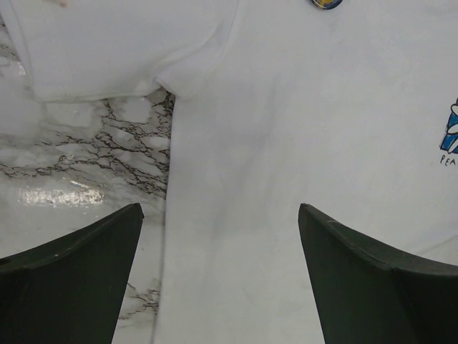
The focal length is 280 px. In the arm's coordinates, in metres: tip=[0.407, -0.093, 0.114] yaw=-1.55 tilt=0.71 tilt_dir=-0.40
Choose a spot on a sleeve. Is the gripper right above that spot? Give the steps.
Sleeve: at (83, 49)
Going straight down, the gripper lands at: (185, 172)
Gap right in the image: about -0.067 m
Gap up in the image: about 0.092 m
Image right, in the arm's axes = (cos(yaw), sin(yaw)) = (cos(-1.55), sin(-1.55)) = (0.021, -1.000)
Image up, in the arm's axes = (-sin(yaw), cos(yaw)) = (1.000, 0.021)
Move = gap right * image right + gap up * image up = -0.067 * (0.021, -1.000) + 0.092 * (1.000, 0.021) = (0.091, 0.069) m
Target = tip + move = (0.407, -0.093) + (0.091, 0.069) = (0.498, -0.024) m
Distance to move = sqrt(0.091^2 + 0.069^2) = 0.114 m
Lined up (within 0.02 m)? 0.114 >= 0.02, so no
